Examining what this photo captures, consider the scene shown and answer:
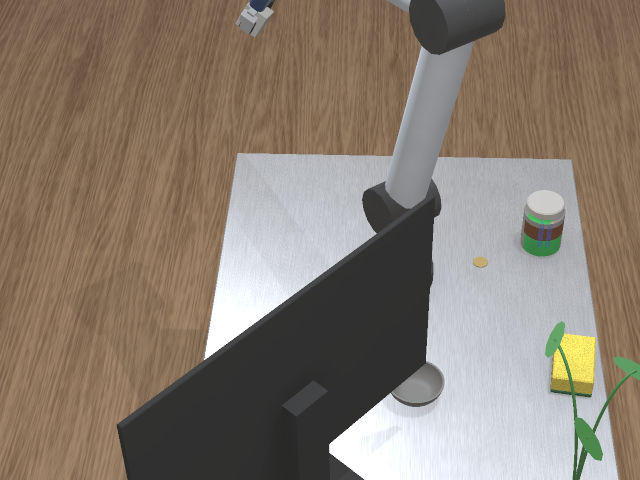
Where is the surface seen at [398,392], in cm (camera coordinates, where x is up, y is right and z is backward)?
(-22.9, 11.8, -188.5)

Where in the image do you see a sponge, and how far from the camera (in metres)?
(579,365), 1.879 metres

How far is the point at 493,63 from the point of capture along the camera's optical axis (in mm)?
3598

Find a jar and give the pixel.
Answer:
[543,223]

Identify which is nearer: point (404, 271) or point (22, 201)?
point (404, 271)

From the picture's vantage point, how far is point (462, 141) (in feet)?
10.95

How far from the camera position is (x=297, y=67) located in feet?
11.82

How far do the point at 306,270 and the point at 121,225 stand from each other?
1.13m

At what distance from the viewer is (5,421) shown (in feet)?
8.73

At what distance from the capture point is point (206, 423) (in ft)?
4.63

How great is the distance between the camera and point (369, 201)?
194.9cm

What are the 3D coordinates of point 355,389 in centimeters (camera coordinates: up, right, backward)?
(-19.6, 4.7, -164.3)

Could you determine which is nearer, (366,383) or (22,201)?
(366,383)

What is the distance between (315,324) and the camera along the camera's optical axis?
1487 mm

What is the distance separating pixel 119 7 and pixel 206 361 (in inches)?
105.50

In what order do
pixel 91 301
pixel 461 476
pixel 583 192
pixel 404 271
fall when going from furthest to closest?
pixel 583 192 > pixel 91 301 > pixel 461 476 > pixel 404 271

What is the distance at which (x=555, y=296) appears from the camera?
2035mm

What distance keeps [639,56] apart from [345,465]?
2.20m

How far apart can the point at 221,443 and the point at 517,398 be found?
589 millimetres
